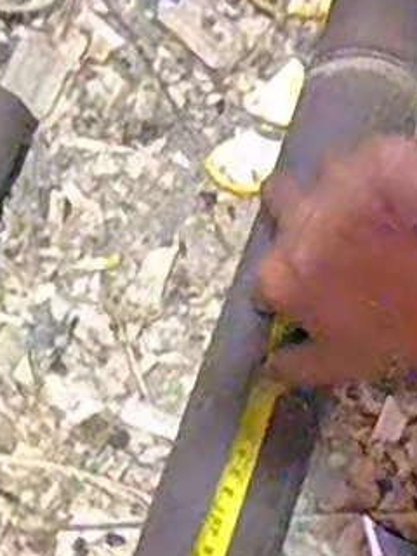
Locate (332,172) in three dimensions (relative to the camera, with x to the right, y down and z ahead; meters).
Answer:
(0.052, -0.044, 0.421)

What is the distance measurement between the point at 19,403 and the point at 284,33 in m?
0.33

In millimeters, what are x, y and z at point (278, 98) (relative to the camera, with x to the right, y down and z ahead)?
(49, -126, 705)

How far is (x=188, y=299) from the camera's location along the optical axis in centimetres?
63.8

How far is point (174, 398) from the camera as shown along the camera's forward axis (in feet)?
1.99

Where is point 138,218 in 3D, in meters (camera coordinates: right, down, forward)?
(-0.048, -0.040, 0.667)

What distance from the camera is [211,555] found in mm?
453

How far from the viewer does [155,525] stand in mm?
476

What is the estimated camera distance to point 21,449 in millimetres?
580

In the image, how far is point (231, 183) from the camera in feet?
2.25

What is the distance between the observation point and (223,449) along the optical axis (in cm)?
48.1

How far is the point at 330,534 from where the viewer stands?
56.6 cm

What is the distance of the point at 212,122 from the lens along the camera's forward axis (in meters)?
0.71
